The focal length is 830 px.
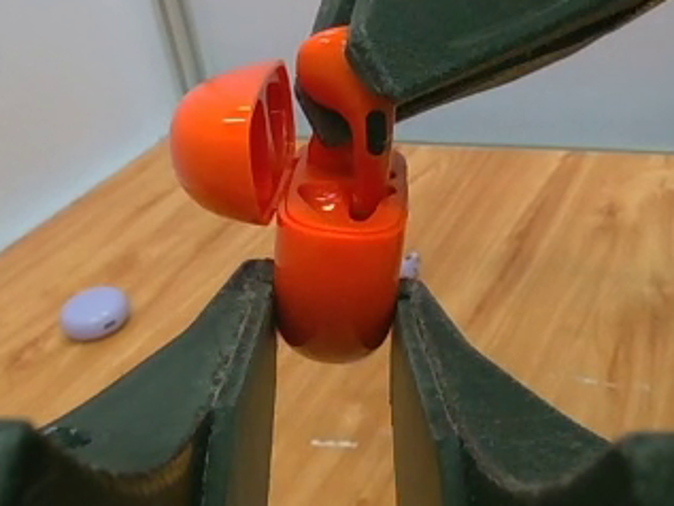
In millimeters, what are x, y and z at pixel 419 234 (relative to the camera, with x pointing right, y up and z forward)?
(64, 15, 640)

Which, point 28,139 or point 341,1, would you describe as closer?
point 341,1

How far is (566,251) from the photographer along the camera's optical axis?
582mm

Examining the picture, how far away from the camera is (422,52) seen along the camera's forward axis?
116 millimetres

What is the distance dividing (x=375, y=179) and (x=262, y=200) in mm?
18

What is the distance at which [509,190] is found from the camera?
678 mm

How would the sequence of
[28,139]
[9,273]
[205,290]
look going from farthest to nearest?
[28,139]
[9,273]
[205,290]

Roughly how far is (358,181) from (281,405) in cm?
38.8

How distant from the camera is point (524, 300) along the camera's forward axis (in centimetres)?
54.4

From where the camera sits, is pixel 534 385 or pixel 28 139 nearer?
pixel 534 385

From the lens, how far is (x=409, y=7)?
0.117 meters

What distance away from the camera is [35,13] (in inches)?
31.16

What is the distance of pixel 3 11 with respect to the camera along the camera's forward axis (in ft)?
2.491

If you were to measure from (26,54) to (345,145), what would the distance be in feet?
2.464

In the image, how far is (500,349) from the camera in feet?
1.657

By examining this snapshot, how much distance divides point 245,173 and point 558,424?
62 mm

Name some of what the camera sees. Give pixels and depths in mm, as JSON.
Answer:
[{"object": "orange-red charging case", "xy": [337, 279], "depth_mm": 125}, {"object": "earbud", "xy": [343, 103], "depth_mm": 118}]

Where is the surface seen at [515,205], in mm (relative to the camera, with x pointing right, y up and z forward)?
(141, 38, 654)
